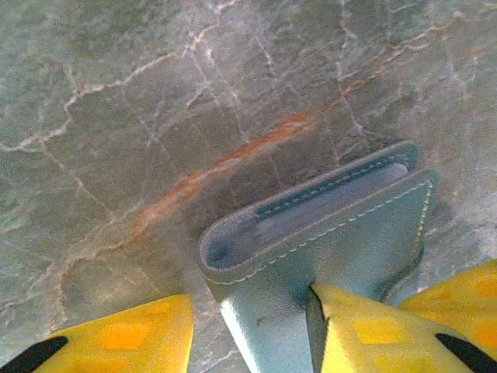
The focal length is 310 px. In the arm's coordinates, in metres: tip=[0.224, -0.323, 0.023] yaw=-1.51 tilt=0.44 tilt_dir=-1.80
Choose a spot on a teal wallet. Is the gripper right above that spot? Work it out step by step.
Teal wallet: pixel (345, 229)
Where the gripper would land: (248, 300)
Offset right in the picture ≈ 0.026 m
Offset up in the picture ≈ 0.025 m
Picture right, in the arm's axes = (cos(yaw), sin(yaw)) = (cos(-1.51), sin(-1.51)) = (0.061, -0.998)
Picture up, in the arm's axes = (-sin(yaw), cos(yaw)) = (0.998, 0.061)
Move = offset right × picture right + offset up × picture up = 0.026 × (0.061, -0.998) + 0.025 × (0.998, 0.061) = (0.027, -0.024) m
New position = tip + move = (0.224, -0.323) + (0.027, -0.024) = (0.251, -0.347) m
Length of the move = √(0.027² + (-0.024)²) = 0.036 m
Lined up (within 0.02 m)? 0.036 ≥ 0.02, so no
